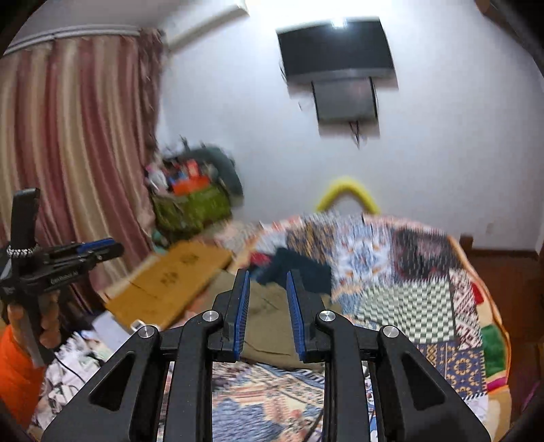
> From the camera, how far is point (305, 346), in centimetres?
6.7 centimetres.
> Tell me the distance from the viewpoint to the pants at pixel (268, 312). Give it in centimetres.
43.3 centimetres.
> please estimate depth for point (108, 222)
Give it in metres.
1.319 metres.
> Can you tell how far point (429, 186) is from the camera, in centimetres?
110.9 centimetres.
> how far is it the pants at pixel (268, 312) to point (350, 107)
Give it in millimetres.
1242 millimetres.
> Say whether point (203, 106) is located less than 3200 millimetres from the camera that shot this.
Yes.
